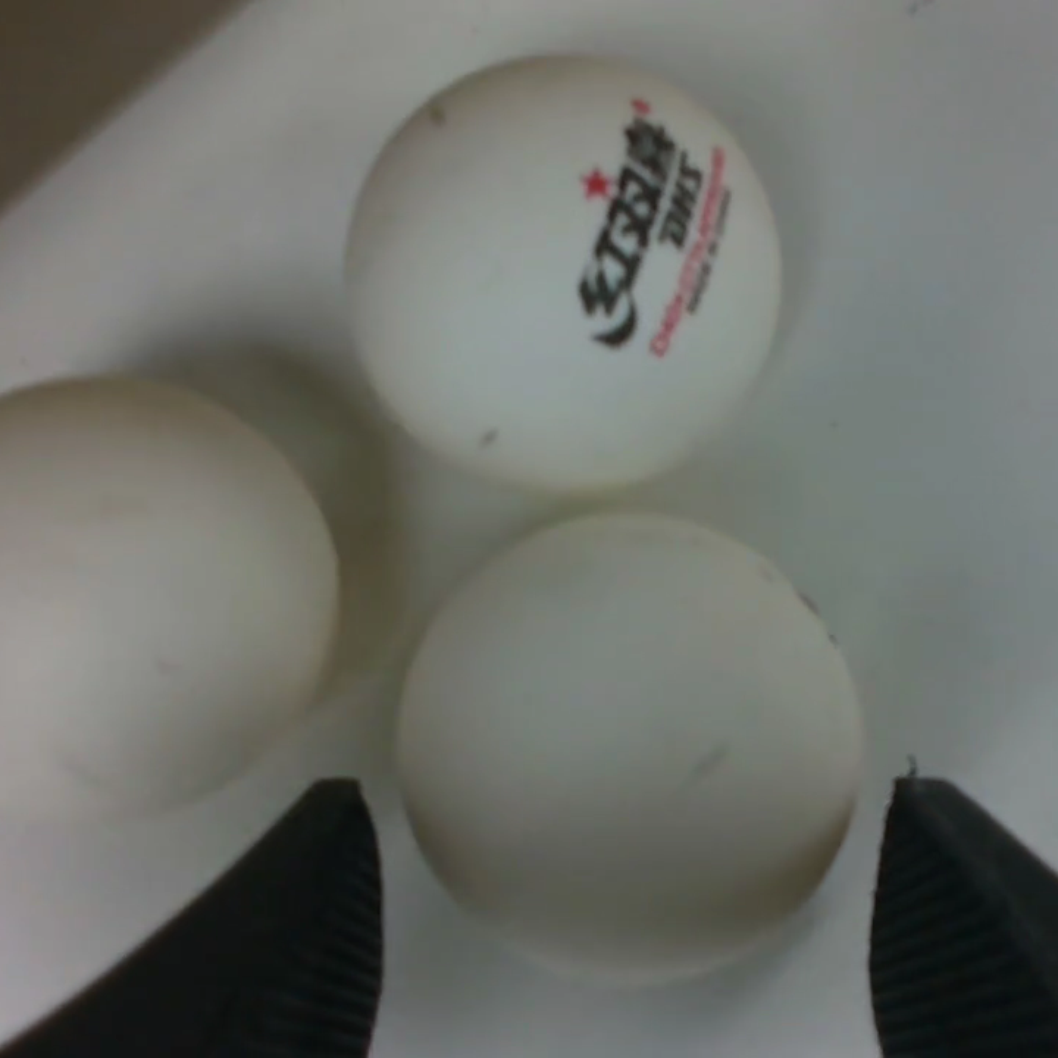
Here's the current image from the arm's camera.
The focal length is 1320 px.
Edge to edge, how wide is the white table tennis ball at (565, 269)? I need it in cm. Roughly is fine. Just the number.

4

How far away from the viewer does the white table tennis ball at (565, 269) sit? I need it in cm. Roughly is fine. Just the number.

10

